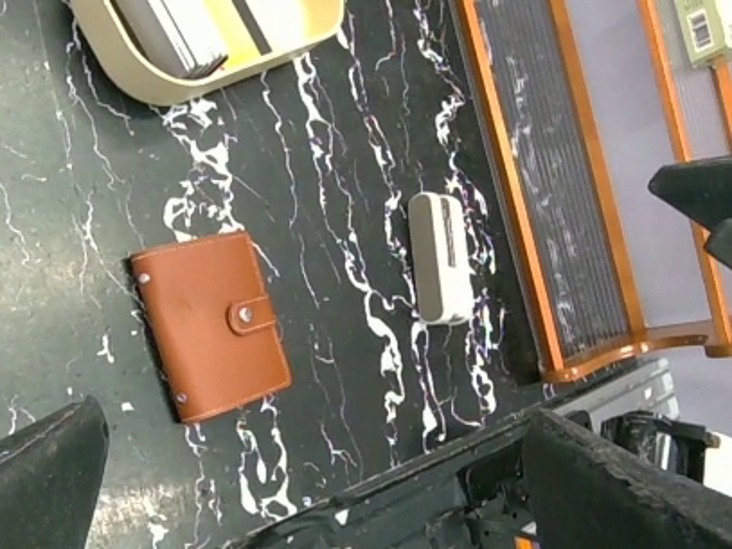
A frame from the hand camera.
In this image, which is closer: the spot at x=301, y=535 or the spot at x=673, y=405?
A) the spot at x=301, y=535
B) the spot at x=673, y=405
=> A)
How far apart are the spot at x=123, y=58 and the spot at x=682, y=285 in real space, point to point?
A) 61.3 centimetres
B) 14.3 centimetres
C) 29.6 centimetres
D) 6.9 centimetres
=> A)
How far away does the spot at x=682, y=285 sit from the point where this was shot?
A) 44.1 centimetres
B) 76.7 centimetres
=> B)
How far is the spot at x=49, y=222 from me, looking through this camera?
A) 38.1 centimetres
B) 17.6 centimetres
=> A)
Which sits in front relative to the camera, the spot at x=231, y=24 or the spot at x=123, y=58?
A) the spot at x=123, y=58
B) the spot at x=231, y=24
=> A)
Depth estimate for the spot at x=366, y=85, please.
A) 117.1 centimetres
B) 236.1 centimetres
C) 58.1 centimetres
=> C)
